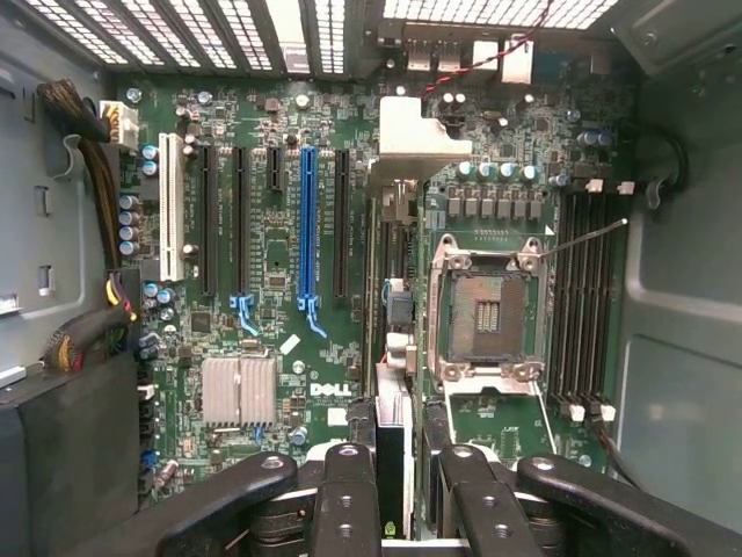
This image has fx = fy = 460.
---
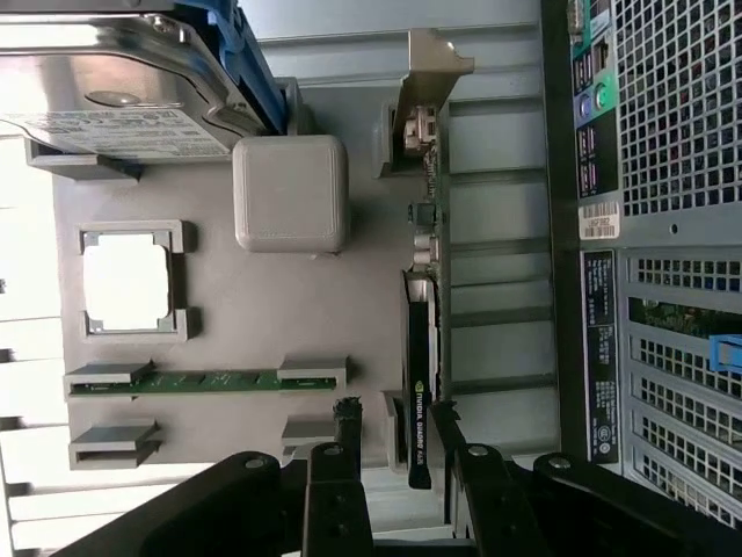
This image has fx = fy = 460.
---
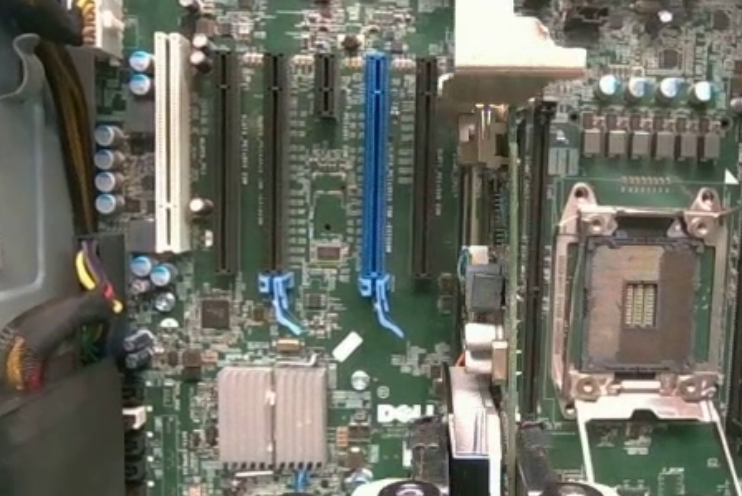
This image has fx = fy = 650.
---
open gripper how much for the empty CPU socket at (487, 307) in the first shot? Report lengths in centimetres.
Approximately 4.9 centimetres

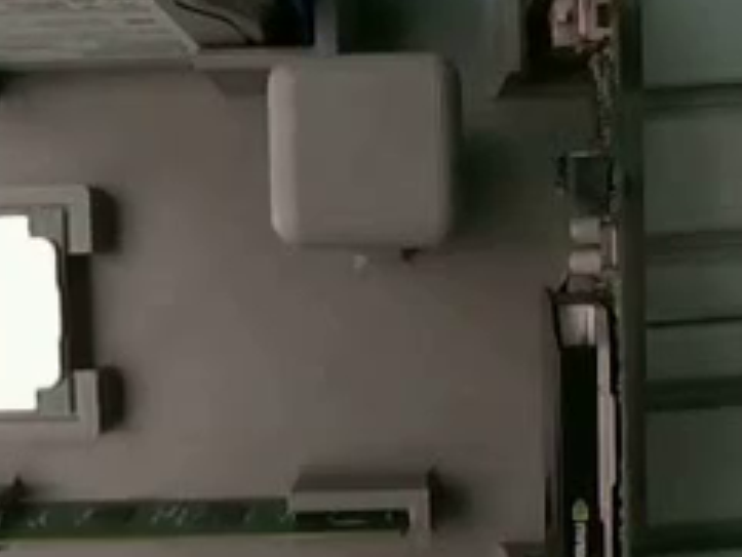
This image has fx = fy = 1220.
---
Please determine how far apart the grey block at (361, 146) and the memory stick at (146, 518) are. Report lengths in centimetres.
Approximately 16.2 centimetres

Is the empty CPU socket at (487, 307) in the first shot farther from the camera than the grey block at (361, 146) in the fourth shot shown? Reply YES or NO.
YES

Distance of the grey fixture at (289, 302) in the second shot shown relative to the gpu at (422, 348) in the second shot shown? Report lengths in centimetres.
Approximately 9.9 centimetres

